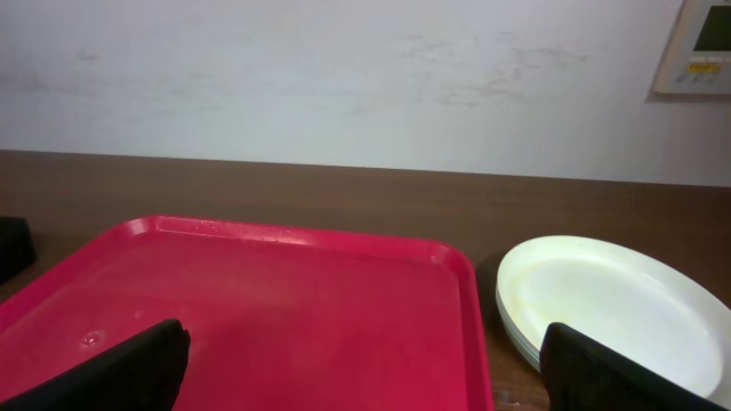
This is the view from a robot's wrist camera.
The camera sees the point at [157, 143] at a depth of 65.5 centimeters.
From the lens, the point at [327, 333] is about 31.0 centimeters away.
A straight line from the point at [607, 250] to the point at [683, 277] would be 6.1 centimeters long.
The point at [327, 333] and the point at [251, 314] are 7.2 centimeters apart.
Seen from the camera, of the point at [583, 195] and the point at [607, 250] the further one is the point at [583, 195].
